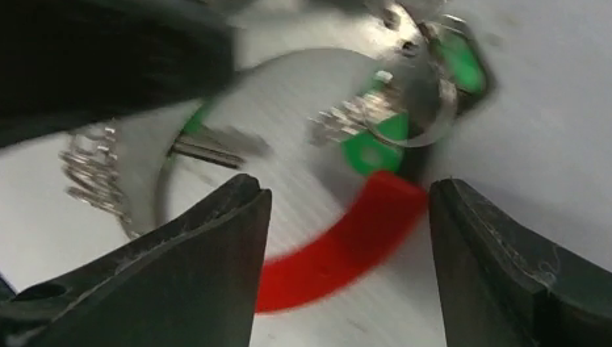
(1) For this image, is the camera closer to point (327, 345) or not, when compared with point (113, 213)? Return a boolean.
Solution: True
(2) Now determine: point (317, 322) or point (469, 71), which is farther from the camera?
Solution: Point (317, 322), it's more distant.
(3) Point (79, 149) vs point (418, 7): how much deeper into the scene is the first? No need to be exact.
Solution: Point (79, 149) is farther by 8 centimetres.
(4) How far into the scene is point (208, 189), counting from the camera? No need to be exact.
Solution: It's 19 centimetres away.
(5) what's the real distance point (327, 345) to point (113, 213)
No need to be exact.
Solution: 9 centimetres or so.
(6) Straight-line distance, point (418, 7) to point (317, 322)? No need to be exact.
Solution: Roughly 10 centimetres.
